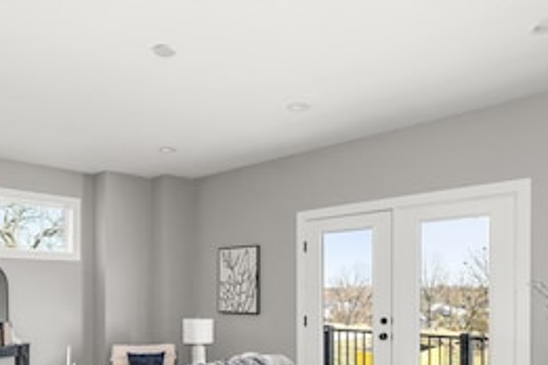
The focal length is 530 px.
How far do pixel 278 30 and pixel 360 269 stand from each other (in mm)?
2581

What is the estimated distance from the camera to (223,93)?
4.00 meters

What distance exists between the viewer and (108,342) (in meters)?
5.62

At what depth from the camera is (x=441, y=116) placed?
4661mm

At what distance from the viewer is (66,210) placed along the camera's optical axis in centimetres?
591

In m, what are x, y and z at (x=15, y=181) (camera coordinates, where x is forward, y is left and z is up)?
(5.46, 2.75, -0.01)

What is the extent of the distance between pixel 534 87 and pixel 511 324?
5.47ft

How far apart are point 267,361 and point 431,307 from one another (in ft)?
6.53

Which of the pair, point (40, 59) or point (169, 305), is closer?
point (40, 59)

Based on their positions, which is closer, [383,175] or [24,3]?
[24,3]

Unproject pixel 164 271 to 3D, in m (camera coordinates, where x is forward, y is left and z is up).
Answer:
(6.23, 1.34, -1.10)

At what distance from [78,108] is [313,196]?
7.91ft

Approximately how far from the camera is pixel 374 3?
291cm

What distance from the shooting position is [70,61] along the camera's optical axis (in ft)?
11.0

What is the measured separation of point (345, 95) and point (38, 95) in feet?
7.23

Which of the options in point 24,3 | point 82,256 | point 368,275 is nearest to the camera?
point 24,3

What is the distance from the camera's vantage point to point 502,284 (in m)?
4.13

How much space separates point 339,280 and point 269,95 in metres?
1.98

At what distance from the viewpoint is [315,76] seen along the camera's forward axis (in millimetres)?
3785

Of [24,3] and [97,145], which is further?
[97,145]

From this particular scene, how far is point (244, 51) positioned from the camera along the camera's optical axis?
337cm

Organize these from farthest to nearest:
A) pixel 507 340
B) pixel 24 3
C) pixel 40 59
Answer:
1. pixel 507 340
2. pixel 40 59
3. pixel 24 3

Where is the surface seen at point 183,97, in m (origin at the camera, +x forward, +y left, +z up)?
(4.04, 0.69, 0.58)
